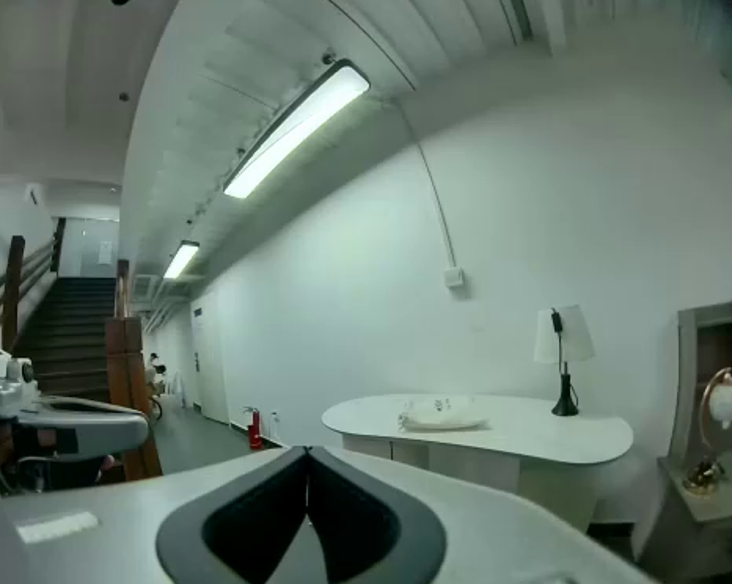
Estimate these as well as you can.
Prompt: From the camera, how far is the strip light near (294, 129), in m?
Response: 1.14 meters

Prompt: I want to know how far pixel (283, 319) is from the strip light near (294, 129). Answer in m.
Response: 1.46 meters

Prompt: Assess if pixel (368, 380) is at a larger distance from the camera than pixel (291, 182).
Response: no

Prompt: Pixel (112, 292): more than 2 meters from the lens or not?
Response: yes

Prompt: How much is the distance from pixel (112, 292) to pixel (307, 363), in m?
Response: 3.88 meters

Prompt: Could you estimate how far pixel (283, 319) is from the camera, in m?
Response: 1.99 meters

